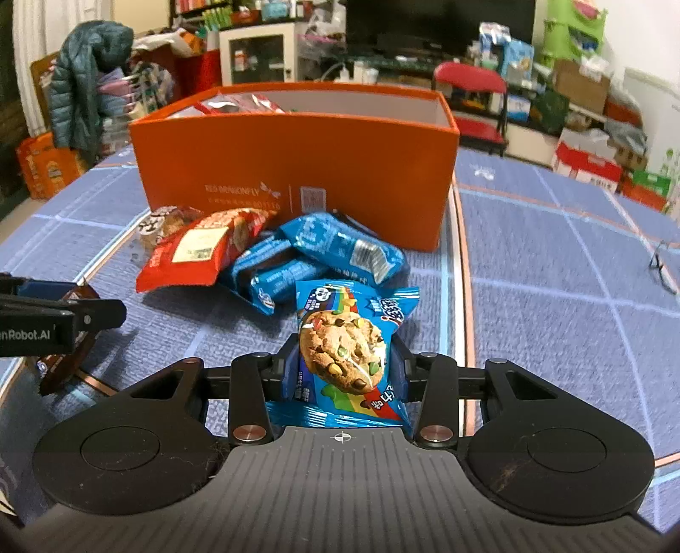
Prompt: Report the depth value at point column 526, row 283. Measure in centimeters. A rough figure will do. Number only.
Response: 23

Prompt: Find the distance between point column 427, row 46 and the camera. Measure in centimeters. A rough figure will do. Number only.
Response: 137

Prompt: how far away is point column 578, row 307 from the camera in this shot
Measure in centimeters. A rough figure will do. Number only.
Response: 21

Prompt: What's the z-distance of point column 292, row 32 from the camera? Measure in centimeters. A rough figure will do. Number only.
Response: 129

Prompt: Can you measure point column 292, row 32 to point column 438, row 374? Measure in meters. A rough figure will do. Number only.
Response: 1.76

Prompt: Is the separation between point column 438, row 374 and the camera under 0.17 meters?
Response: Yes.

